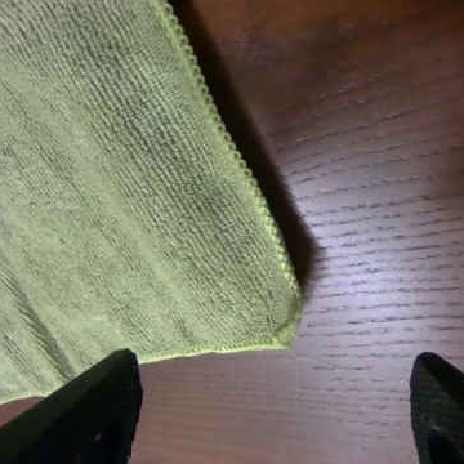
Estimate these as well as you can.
Q1. For the next grasp on the cloth at [74, 239], shift left or shift right? Answer in a sentence.
A1. That's left.

Q2. Along the approach direction, how far is the cloth at [74, 239] past the fingertips (meters)? Tell me briefly.
A2. Estimated 0.075m.

